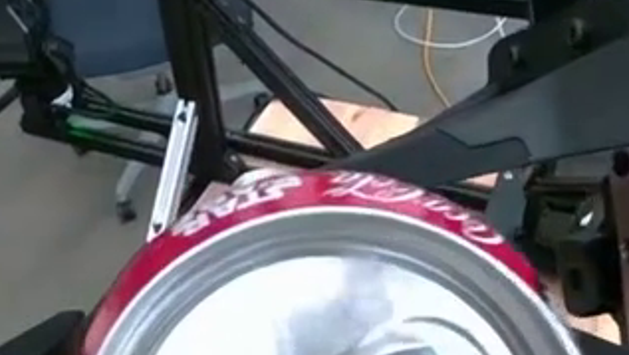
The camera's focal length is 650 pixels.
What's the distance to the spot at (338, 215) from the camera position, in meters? 0.081 m
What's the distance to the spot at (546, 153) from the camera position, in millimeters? 143 mm
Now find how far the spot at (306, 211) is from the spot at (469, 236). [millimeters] 20 mm
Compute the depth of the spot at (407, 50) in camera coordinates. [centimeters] 241.0 cm
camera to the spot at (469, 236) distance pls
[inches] 3.2 in
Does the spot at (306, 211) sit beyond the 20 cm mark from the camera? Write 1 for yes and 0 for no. 0
